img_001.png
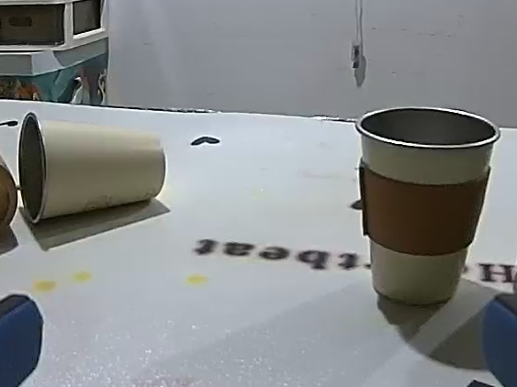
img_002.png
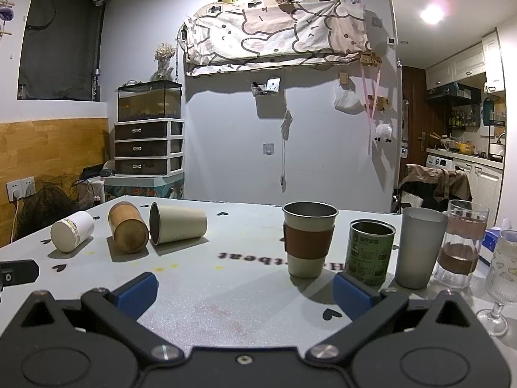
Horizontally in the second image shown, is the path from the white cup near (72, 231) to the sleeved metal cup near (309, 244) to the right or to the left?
right
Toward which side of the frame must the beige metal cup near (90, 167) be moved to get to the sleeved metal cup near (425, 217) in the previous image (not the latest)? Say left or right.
right
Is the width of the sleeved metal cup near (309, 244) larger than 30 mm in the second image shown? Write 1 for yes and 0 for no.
1
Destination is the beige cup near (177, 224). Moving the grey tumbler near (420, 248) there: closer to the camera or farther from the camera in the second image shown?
farther
